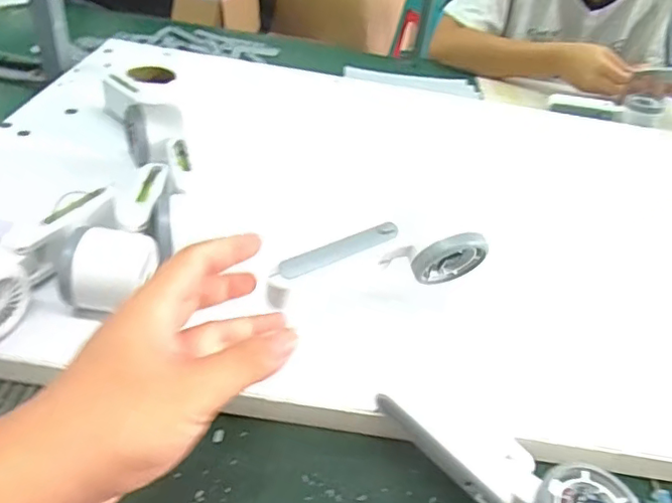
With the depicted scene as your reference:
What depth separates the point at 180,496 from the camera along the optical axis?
0.346m

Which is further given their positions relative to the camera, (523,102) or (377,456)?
(523,102)

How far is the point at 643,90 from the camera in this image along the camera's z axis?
94.9 cm

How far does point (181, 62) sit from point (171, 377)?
70.6cm

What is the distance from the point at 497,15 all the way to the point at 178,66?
613 mm

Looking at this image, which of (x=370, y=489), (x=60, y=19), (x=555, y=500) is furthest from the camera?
(x=60, y=19)

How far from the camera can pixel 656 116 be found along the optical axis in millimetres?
876

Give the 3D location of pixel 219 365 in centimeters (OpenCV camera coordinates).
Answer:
(-5.4, 5.3, 26.2)

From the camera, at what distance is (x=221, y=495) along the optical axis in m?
0.352

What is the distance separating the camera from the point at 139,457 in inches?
9.16

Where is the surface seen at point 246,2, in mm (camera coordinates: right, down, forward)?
(-415, -1153, 2620)

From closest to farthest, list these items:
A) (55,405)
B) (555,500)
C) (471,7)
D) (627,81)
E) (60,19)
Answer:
(55,405)
(555,500)
(60,19)
(627,81)
(471,7)

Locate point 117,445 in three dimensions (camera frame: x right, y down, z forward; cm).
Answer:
(-8.8, 7.8, 22.8)

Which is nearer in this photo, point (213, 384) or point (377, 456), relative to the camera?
point (213, 384)

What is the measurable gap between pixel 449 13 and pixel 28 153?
77.5 cm

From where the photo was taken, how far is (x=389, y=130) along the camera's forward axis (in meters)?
0.867

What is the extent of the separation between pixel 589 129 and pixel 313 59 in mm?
465

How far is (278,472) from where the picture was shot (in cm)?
36.8

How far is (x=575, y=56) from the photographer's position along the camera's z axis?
0.911 meters

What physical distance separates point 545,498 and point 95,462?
244mm

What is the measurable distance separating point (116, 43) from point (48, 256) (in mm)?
529

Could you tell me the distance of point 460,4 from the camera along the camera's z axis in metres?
1.042

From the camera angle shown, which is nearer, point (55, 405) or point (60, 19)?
point (55, 405)
